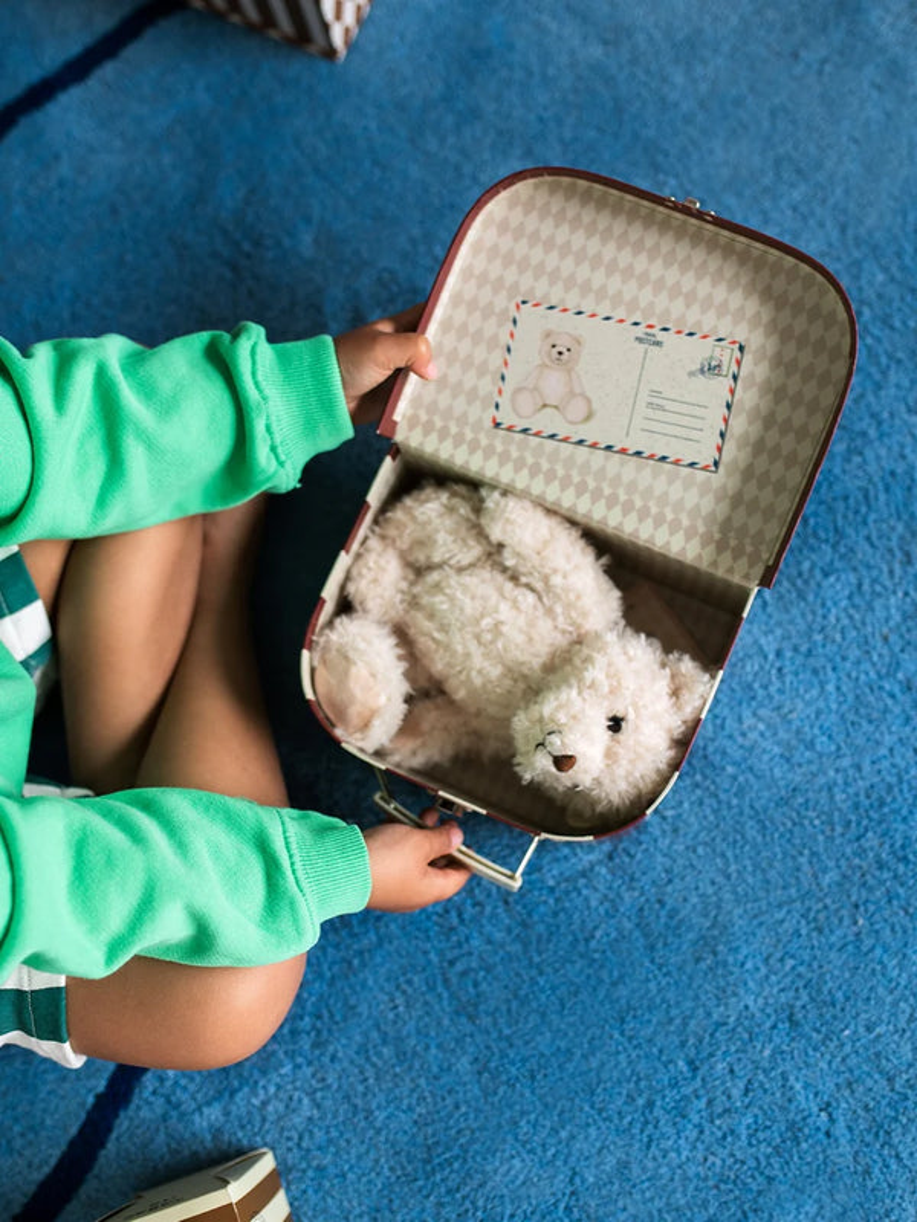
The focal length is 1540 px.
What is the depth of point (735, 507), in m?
0.836
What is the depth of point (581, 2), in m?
0.997
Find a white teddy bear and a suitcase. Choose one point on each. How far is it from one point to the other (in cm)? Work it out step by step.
White teddy bear: at (503, 654), depth ≈ 85.9 cm
Suitcase: at (650, 431), depth ≈ 84.3 cm
Difference in the image plane ≈ 14.6 cm
Depth difference = 85.9 - 84.3 = 1.6 cm
Distance = sqrt(difference in the image plane^2 + depth difference^2) = sqrt(14.6^2 + 1.6^2) = 14.7 cm
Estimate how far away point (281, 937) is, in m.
0.811
